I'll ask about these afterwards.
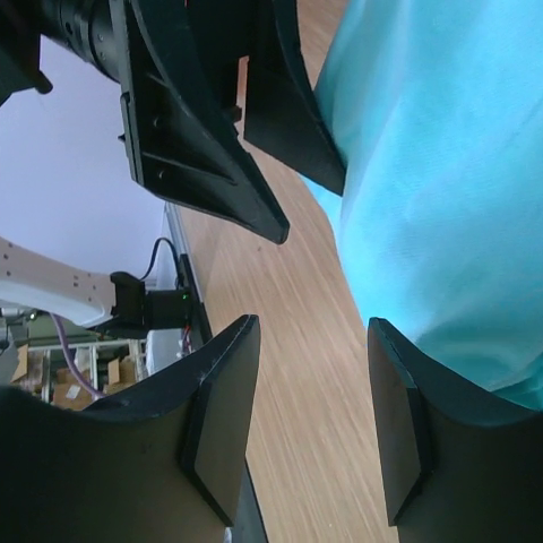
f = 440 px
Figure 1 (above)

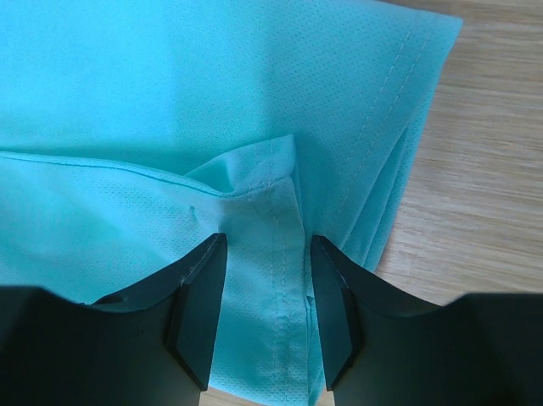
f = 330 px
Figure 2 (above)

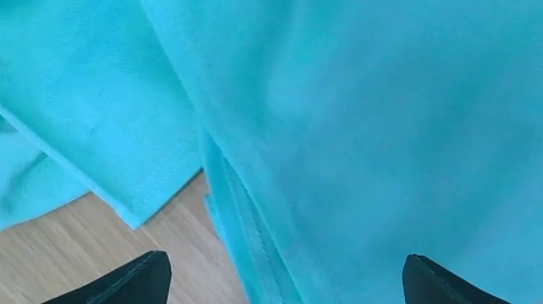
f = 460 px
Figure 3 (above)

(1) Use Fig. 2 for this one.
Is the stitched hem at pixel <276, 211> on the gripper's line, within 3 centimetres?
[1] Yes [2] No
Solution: 1
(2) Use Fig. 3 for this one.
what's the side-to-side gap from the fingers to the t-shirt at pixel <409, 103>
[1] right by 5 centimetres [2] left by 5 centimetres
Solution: 1
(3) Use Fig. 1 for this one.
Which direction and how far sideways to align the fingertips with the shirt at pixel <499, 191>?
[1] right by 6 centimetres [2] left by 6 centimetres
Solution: 1
